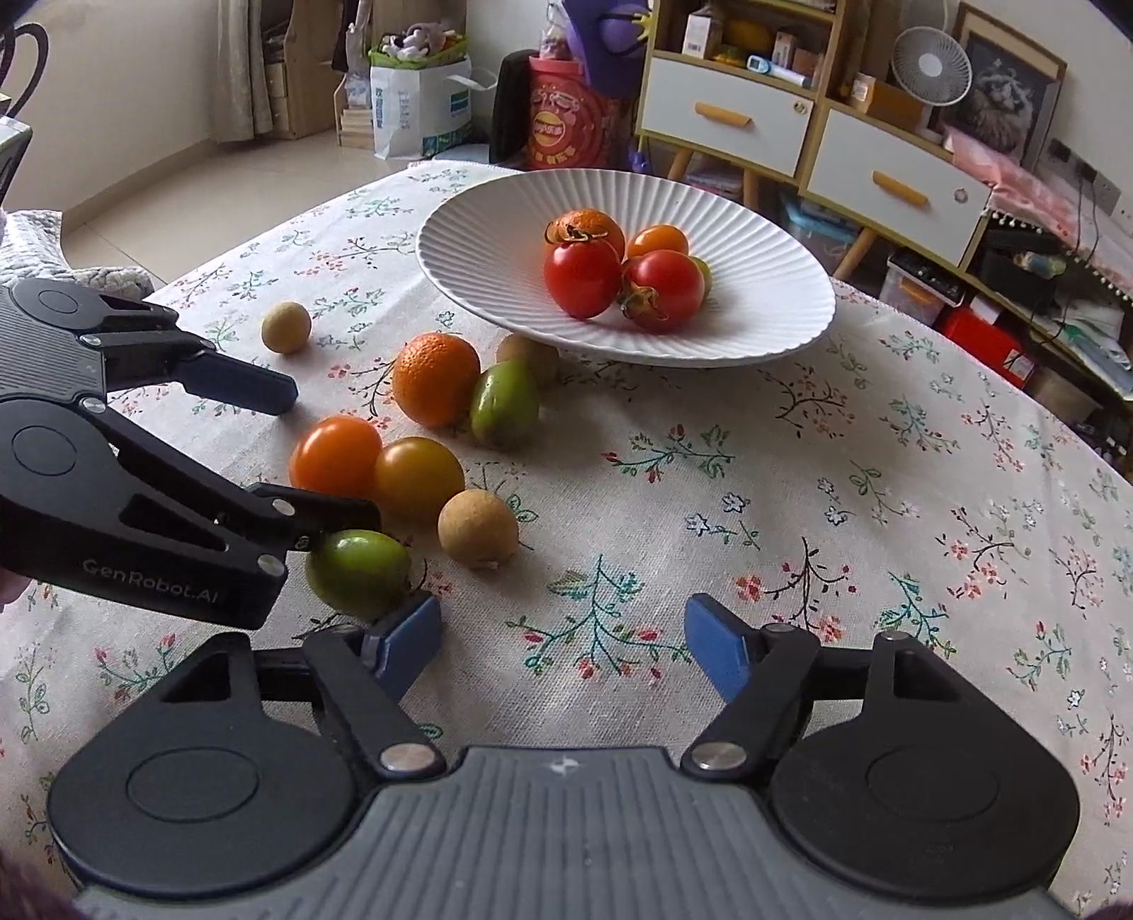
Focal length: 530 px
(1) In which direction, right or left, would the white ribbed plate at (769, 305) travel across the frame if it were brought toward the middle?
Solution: left
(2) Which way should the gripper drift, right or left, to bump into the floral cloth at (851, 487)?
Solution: right
